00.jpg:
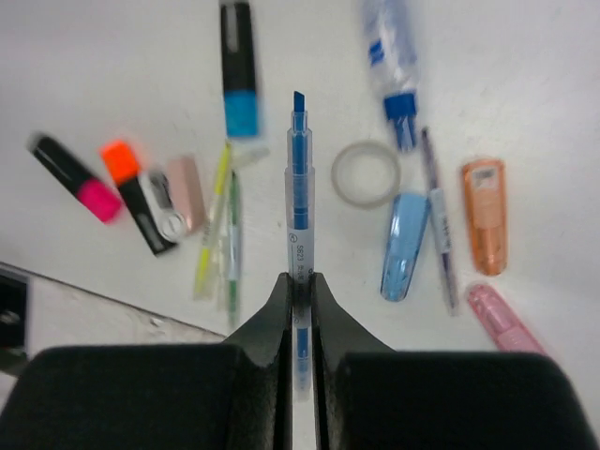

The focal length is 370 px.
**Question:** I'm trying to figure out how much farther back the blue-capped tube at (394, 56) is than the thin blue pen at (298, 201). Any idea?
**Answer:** 0.122 meters

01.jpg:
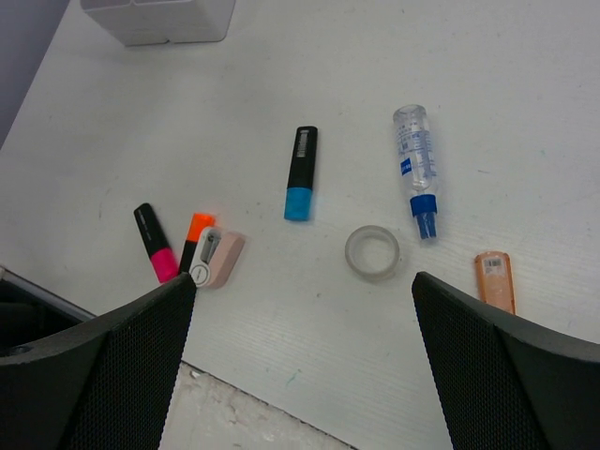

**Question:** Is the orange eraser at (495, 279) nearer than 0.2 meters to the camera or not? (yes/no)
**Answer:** no

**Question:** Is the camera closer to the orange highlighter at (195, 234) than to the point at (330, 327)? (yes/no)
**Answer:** no

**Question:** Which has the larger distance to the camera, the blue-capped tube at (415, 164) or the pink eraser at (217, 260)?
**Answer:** the pink eraser

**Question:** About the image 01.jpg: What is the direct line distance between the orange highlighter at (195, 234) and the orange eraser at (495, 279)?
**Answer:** 0.301 meters

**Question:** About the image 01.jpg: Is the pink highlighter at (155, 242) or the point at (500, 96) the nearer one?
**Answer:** the point at (500, 96)

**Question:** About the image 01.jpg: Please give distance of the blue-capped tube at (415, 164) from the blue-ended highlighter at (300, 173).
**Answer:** 0.118 meters

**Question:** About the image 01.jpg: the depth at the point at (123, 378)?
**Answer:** 0.093 meters

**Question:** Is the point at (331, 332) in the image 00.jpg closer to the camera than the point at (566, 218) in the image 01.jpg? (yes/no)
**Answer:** yes

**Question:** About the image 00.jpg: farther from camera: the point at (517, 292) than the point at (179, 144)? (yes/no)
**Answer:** no

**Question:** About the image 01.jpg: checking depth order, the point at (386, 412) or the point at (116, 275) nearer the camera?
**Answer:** the point at (386, 412)

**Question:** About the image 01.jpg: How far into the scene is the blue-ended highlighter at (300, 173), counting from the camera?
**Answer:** 0.386 meters

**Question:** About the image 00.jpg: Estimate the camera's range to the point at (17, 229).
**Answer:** 0.375 meters

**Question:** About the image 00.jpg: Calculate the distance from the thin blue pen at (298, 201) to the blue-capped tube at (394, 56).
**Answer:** 0.174 meters

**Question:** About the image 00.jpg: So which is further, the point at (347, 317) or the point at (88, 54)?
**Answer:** the point at (88, 54)

